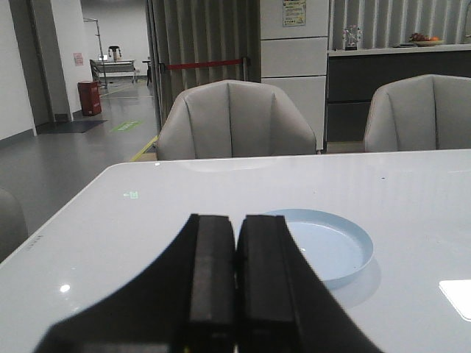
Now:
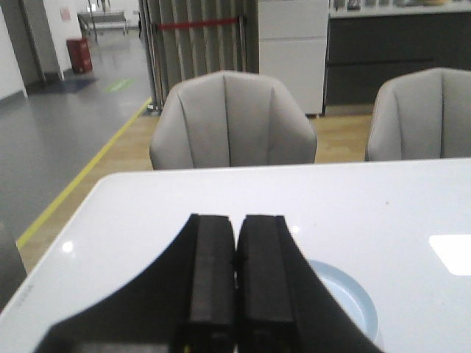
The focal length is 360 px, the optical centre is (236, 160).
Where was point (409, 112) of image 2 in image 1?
[403, 112]
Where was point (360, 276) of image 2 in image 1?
[359, 224]
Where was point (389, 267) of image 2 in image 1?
[386, 218]
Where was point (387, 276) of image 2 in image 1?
[384, 224]
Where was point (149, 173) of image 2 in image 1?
[154, 163]
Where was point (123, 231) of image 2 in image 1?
[129, 200]
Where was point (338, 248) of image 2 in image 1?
[336, 207]
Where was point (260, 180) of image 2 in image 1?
[261, 166]
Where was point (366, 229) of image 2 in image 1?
[363, 194]
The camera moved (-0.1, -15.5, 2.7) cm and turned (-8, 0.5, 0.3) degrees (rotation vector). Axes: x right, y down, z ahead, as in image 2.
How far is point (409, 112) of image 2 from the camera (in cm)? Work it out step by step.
Same point in image 1: (403, 112)
Lens distortion: small
Without the rotation = (403, 112) rotated by (8, -0.5, -0.3) degrees = (404, 59)
Disparity in y = 59 - 112 = -53 px
Pixels from centre = 59 - 160 = -101 px
Depth = (focal length × move down - pixels from centre × move ahead) / disparity = (360 × (-15.5) - (-101) × 2.7) / (-53) = (-5580 - (-272.7)) / (-53) = -5307.3 / (-53) = 100.1 cm
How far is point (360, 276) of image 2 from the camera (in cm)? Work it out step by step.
Same point in image 1: (359, 224)
Lens distortion: small
Without the rotation = (359, 224) rotated by (8, -0.5, -0.3) degrees = (354, 172)
Disparity in y = 172 - 276 = -104 px
Pixels from centre = 172 - 160 = 12 px
Depth = (focal length × move down - pixels from centre × move ahead) / disparity = (360 × (-15.5) - 12 × 2.7) / (-104) = (-5580 - 32.4) / (-104) = -5612.4 / (-104) = 54.0 cm
